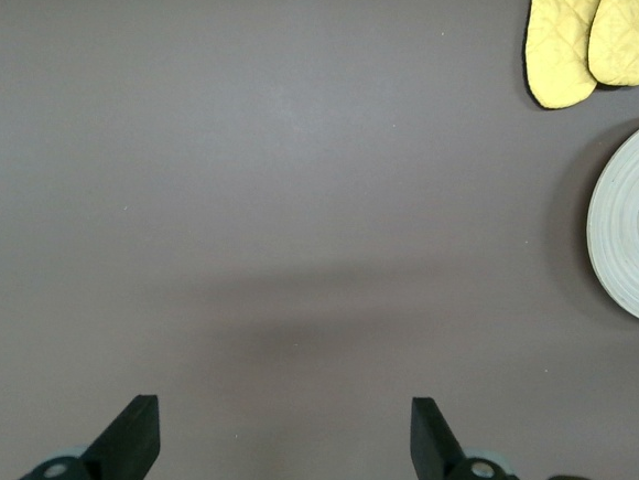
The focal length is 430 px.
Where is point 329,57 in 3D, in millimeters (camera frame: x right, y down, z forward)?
(13, -232, 545)

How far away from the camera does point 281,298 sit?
0.585 metres

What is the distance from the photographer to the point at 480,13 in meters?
0.544

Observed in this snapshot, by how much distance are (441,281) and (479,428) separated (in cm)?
23.2

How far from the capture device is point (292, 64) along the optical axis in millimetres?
544

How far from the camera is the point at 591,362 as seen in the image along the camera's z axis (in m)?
0.615

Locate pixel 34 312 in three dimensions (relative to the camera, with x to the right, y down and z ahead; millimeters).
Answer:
(-394, 101, 579)

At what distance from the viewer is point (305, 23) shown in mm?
538

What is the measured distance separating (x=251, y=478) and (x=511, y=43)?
0.701 m

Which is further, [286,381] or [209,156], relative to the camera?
[286,381]

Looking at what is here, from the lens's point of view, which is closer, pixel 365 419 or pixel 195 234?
pixel 195 234

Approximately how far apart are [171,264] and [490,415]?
50.6 cm

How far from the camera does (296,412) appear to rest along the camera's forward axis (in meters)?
0.610

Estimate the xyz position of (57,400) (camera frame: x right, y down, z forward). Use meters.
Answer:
(-0.374, 0.229, 0.598)

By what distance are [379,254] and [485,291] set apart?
159 millimetres

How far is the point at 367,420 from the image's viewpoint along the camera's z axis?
616 millimetres

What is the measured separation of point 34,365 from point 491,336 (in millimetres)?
647

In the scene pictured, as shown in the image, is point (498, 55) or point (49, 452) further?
point (49, 452)

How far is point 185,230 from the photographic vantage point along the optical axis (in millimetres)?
568

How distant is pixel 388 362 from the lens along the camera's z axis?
1.982 feet

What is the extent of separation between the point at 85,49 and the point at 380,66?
1.231 feet
